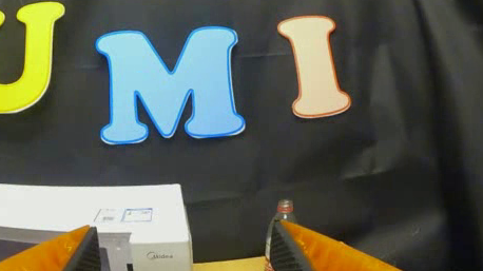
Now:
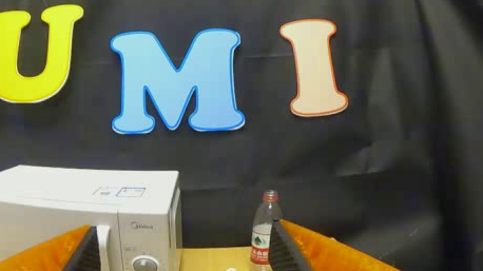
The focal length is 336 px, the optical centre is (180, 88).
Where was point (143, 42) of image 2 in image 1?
[132, 42]
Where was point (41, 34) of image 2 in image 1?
[17, 35]
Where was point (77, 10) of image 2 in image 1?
[57, 8]
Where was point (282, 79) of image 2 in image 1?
[281, 79]
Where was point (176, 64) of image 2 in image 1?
[169, 66]
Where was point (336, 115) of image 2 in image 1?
[340, 115]
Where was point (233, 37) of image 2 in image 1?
[229, 35]
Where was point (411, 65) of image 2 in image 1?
[411, 63]
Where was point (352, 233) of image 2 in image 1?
[357, 235]
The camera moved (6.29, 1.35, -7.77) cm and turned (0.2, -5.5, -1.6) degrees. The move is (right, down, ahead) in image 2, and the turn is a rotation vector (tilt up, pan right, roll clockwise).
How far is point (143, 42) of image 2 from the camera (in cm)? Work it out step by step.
Same point in image 1: (132, 42)
Lens distortion: too large to triangulate
Depth by eye ≈ 89.1 cm
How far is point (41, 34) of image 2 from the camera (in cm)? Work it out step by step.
Same point in image 1: (17, 35)
Lens distortion: too large to triangulate
Depth by eye ≈ 89.9 cm
